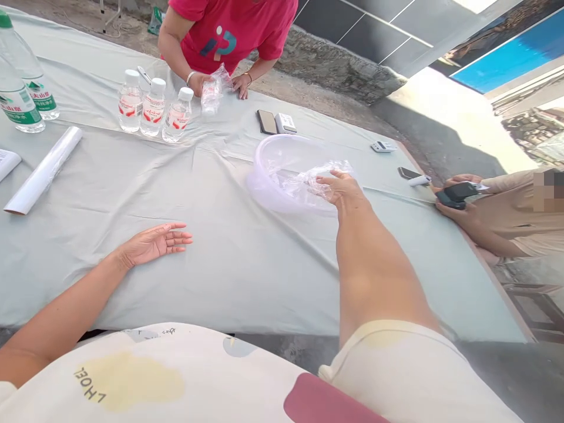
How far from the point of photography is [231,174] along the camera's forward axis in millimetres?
583

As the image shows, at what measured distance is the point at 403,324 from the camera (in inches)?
10.10

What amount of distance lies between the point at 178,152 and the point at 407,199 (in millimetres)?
1081

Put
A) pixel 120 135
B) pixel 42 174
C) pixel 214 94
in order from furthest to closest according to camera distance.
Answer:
pixel 214 94, pixel 120 135, pixel 42 174

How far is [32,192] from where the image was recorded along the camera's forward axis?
19.2cm

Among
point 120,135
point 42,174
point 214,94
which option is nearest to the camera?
point 42,174

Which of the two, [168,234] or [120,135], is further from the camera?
[120,135]

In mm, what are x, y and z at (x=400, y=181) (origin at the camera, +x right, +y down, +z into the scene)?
(508, -195, 1309)

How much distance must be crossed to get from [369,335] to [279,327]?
0.275 meters

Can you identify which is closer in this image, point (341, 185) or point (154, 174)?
point (154, 174)

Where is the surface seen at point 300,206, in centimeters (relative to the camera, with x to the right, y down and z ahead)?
(4.7, -1.9, 66.9)

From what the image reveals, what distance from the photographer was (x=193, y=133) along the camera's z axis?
0.565 meters

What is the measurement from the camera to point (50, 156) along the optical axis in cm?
23.0

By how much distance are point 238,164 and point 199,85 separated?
39.1cm

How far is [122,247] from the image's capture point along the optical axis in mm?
264

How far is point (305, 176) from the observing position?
60.5 centimetres

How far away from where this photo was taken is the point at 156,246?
1.062 ft

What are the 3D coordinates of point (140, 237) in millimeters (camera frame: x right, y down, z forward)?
(-238, 67, 279)

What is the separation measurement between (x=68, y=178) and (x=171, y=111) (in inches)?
13.07

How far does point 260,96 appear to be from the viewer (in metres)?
0.956

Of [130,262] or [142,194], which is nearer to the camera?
[130,262]

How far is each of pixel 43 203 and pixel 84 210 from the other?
8.2cm

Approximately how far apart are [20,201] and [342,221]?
63.6 cm
